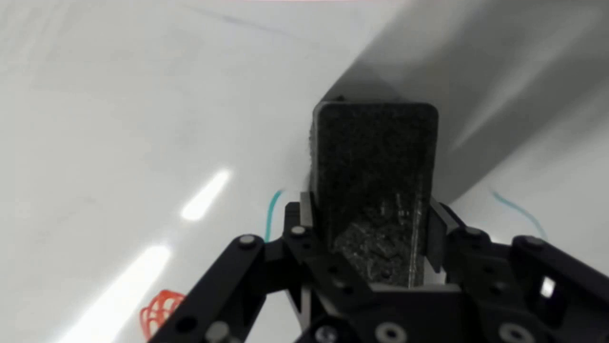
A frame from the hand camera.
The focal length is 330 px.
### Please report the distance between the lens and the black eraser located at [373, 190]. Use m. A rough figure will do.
0.14 metres

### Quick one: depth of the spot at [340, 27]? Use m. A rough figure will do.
0.15 metres

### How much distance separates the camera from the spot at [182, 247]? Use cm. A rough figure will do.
18 centimetres

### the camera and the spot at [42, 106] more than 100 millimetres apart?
Yes

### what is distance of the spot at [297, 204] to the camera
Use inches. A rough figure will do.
6 inches

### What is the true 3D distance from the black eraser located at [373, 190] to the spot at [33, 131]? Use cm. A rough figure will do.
17 centimetres

